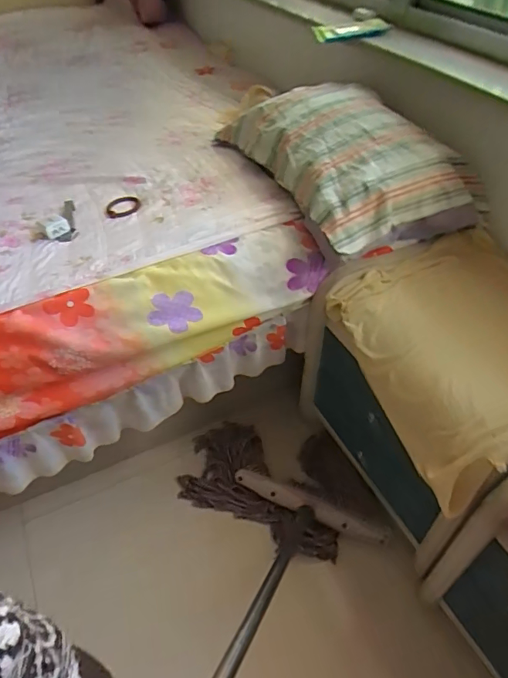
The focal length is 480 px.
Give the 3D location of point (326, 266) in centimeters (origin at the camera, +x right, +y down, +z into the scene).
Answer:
(14.3, -14.3, 94.5)

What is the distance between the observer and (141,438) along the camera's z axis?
1193 millimetres

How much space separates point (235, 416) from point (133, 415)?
356mm

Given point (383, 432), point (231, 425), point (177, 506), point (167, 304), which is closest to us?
point (167, 304)

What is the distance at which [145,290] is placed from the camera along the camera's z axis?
2.801 ft

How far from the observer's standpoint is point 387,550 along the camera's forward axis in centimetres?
98.3

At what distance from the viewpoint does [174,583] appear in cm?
103.0

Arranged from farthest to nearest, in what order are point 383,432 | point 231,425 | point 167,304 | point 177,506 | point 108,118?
point 108,118 > point 231,425 > point 177,506 > point 383,432 > point 167,304

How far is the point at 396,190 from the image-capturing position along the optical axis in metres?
0.888

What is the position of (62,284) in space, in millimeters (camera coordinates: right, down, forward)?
(-341, -97, 861)

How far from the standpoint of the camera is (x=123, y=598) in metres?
1.013

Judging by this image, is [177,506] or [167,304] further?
[177,506]

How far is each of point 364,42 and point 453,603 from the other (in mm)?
1225

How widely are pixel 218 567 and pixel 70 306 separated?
24.96 inches

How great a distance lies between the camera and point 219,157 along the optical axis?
3.754 ft

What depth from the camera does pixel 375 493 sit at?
0.994 metres

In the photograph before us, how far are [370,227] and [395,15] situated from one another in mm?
616

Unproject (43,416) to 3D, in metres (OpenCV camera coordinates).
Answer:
(-0.364, 0.134, 0.833)

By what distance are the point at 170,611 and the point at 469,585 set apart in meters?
0.587

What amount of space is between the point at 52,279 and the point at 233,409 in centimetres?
58.3

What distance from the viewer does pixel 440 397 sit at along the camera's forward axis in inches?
30.28

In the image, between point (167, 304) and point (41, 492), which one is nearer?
point (167, 304)

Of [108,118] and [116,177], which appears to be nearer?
[116,177]
